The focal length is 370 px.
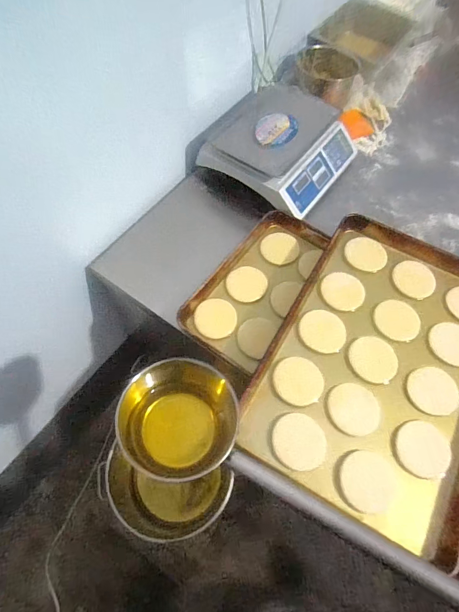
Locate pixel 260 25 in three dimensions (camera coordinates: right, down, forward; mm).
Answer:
(79, -715, 940)

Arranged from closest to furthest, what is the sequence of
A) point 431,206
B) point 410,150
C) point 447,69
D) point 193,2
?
point 193,2
point 431,206
point 410,150
point 447,69

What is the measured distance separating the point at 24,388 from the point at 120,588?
0.834 meters

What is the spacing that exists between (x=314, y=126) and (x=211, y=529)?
1358mm

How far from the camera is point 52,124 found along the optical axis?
82.7 centimetres

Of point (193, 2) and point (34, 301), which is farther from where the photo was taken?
point (34, 301)

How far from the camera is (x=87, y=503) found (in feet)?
4.488

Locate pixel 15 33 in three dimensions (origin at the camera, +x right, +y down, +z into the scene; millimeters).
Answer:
(-410, -522, 695)

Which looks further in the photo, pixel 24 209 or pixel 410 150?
pixel 410 150

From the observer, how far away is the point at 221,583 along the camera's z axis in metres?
1.253

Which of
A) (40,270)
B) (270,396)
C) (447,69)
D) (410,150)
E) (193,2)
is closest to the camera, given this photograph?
(270,396)

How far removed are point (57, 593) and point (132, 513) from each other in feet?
1.157

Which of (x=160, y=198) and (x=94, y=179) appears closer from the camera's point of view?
(x=94, y=179)

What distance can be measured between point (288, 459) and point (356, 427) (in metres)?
0.139

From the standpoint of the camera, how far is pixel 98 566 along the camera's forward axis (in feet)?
4.273

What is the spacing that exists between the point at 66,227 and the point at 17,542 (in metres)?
1.152

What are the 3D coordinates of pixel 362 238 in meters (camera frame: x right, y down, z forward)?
(0.307, -0.157, 0.859)

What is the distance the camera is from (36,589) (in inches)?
48.85

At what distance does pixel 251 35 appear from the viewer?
0.949 m

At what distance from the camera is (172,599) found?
127.6 centimetres

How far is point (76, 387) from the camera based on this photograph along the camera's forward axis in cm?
117.0

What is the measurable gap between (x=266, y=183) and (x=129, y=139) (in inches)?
14.23

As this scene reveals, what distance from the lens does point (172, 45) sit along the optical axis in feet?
2.711
